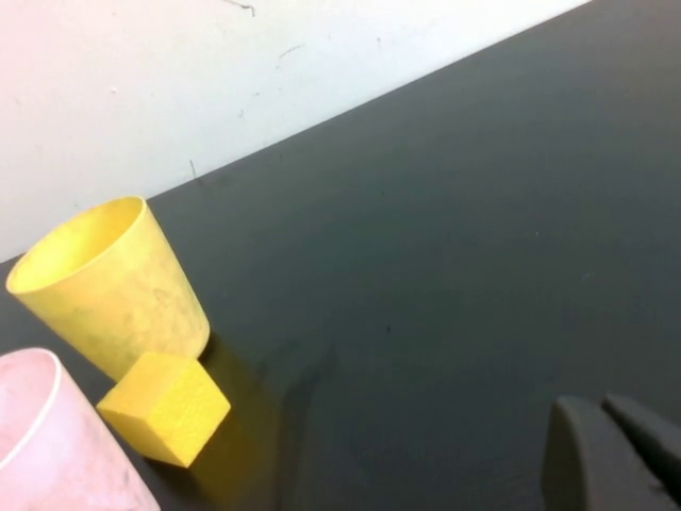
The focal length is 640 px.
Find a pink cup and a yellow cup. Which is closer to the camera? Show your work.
Pink cup: at (62, 462), depth ≈ 20.3 cm
Yellow cup: at (104, 281), depth ≈ 27.6 cm
Comparison: 20.3 < 27.6
Closer: pink cup
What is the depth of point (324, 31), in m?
0.485
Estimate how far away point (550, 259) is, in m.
0.277
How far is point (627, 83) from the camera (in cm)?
36.6
